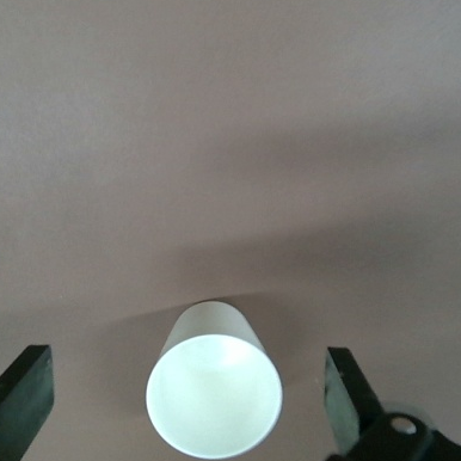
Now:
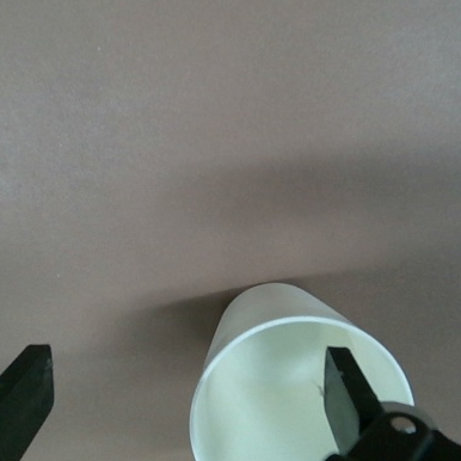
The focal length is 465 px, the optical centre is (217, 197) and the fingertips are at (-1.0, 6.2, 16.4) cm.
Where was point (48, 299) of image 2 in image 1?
[52, 312]
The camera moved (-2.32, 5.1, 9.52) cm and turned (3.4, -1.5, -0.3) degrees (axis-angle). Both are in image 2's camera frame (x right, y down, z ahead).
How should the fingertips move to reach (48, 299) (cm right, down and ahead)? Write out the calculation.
In image 1: (52, 312)
Lens distortion: small
Without the rotation = (52, 312) rotated by (-3.4, 1.5, 0.3) degrees = (62, 340)
Disparity in y = 340 - 299 = 41 px
Pixels from centre = 340 - 197 = 143 px
Depth = (focal length * move down - pixels from centre * move ahead) / disparity = (465 * 5.1 - 143 * 9.52) / 41 = (2371.5 - 1361.36) / 41 = 1010.14 / 41 = 24.6 cm
Right of the camera = (x - centre x) * depth / focal length = (48 - 217) * 24.6 / 465 = -8.9 cm
Down from the camera = (y - centre y) * depth / focal length = (299 - 197) * 24.6 / 465 = 5.4 cm
Offset = (right, down, depth) - fingertips = (-8.9, 5.4, 24.6) - (-1.0, 6.2, 16.4) = (-7.9, -0.8, 8.2) cm
Between the fingers? no
